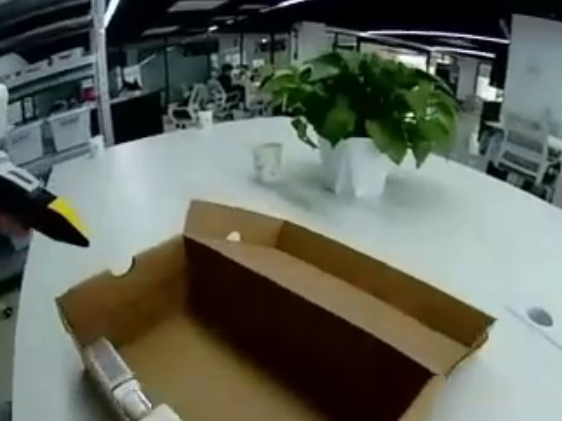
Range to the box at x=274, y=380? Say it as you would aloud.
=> Thirty centimetres.
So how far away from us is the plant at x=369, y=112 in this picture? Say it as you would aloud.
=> Sixty-four centimetres.
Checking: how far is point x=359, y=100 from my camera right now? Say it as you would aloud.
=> Sixty-three centimetres.
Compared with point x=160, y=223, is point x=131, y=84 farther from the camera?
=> Yes.
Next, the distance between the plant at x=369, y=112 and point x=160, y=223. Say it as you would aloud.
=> Forty-two centimetres.
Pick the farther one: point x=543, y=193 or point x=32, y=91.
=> Point x=543, y=193.
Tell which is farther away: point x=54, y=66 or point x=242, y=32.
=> Point x=242, y=32.
